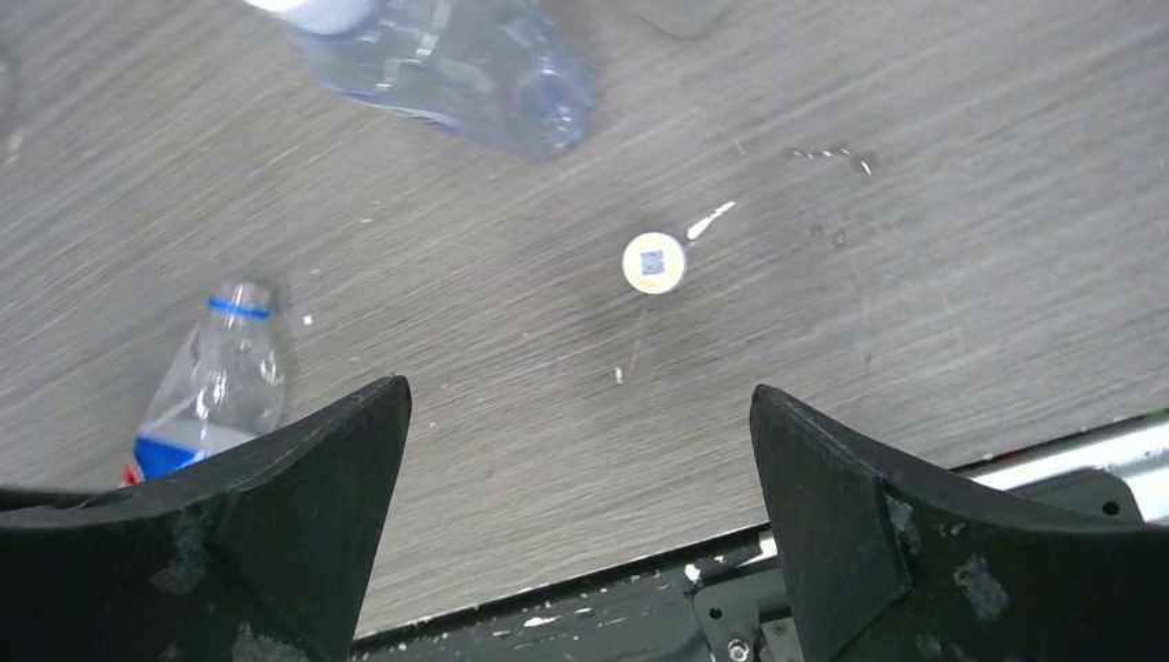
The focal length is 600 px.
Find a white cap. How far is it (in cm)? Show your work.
Pixel: (655, 254)
Opposite edges: (622, 262), (685, 262)
Apparent span = 685 - 622 = 63 px
Actual span ≈ 3.0 cm
Distance = focal length · actual span / apparent span = 600 · 3.0 / 63 = 28.6 cm
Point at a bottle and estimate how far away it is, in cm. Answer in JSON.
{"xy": [217, 403], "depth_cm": 36.9}
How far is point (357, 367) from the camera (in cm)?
34.4
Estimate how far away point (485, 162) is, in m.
0.313
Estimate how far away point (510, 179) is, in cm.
31.1
